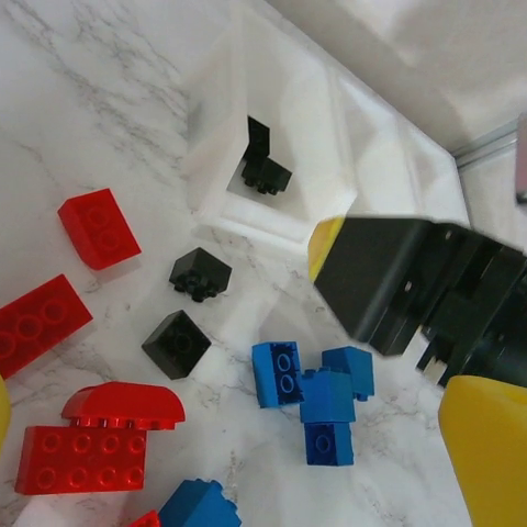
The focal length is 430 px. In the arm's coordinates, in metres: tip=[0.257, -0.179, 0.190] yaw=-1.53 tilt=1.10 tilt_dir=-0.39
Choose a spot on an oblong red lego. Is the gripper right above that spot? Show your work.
Oblong red lego: at (109, 405)
Going straight down, the gripper lands at: (6, 426)
Gap right in the image ≈ 0.041 m
Gap up in the image ≈ 0.011 m
Image right, in the arm's axes = (cos(yaw), sin(yaw)) = (cos(-1.53), sin(-1.53)) = (0.041, -0.999)
Image up, in the arm's axes = (-sin(yaw), cos(yaw)) = (0.999, 0.041)
Move = gap right × image right + gap up × image up = 0.041 × (0.041, -0.999) + 0.011 × (0.999, 0.041) = (0.013, -0.041) m
Target = tip + move = (0.257, -0.179) + (0.013, -0.041) = (0.270, -0.220) m
Length of the move = √(0.013² + (-0.041)²) = 0.043 m
Lined up (within 0.02 m)? 0.043 ≥ 0.02, so no
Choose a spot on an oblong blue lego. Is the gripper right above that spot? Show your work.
Oblong blue lego: at (276, 359)
Going straight down, the gripper lands at: (6, 426)
Gap right in the image ≈ 0.179 m
Gap up in the image ≈ 0.058 m
Image right, in the arm's axes = (cos(yaw), sin(yaw)) = (cos(-1.53), sin(-1.53)) = (0.041, -0.999)
Image up, in the arm's axes = (-sin(yaw), cos(yaw)) = (0.999, 0.041)
Move = gap right × image right + gap up × image up = 0.179 × (0.041, -0.999) + 0.058 × (0.999, 0.041) = (0.065, -0.176) m
Target = tip + move = (0.257, -0.179) + (0.065, -0.176) = (0.322, -0.355) m
Length of the move = √(0.065² + (-0.176)²) = 0.188 m
Lined up (within 0.02 m)? 0.188 ≥ 0.02, so no
